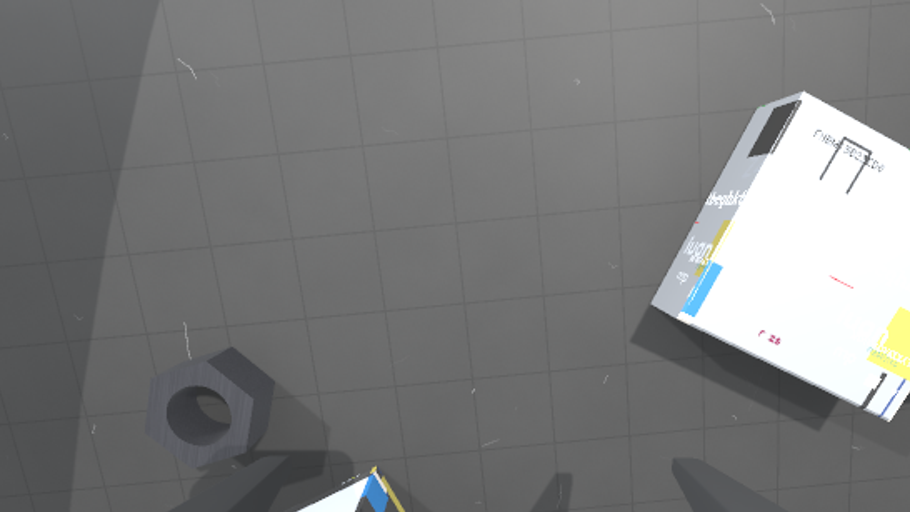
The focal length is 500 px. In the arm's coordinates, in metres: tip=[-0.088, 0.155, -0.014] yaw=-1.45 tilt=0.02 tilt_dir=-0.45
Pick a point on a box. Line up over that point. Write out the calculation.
Box: pixel (835, 254)
Going straight down, the gripper lands at: (481, 378)
Error right in the image ≈ 0.102 m
Error up in the image ≈ 0.047 m
Image right, in the arm's axes = (cos(yaw), sin(yaw)) = (cos(-1.45), sin(-1.45)) = (0.121, -0.993)
Image up, in the arm's axes = (-sin(yaw), cos(yaw)) = (0.993, 0.121)
Move = error right × image right + error up × image up = 0.102 × (0.121, -0.993) + 0.047 × (0.993, 0.121) = (0.059, -0.096) m
Goal = tip + move = (-0.088, 0.155) + (0.059, -0.096) = (-0.029, 0.059) m
Distance to move = √(0.059² + (-0.096)²) = 0.113 m
Lined up already (within 0.02 m)? 0.113 ≥ 0.02, so no
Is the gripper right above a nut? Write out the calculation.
Nut: pixel (194, 426)
Going straight down, the gripper lands at: (481, 378)
Error right in the image ≈ -0.096 m
Error up in the image ≈ -0.014 m
Image right, in the arm's axes = (cos(yaw), sin(yaw)) = (cos(-1.45), sin(-1.45)) = (0.121, -0.993)
Image up, in the arm's axes = (-sin(yaw), cos(yaw)) = (0.993, 0.121)
Move = error right × image right + error up × image up = -0.096 × (0.121, -0.993) + (-0.014) × (0.993, 0.121) = (-0.026, 0.094) m
Goal = tip + move = (-0.088, 0.155) + (-0.026, 0.094) = (-0.114, 0.249) m
Distance to move = √((-0.026)² + 0.094²) = 0.098 m
Lined up (within 0.02 m)? 0.098 ≥ 0.02, so no
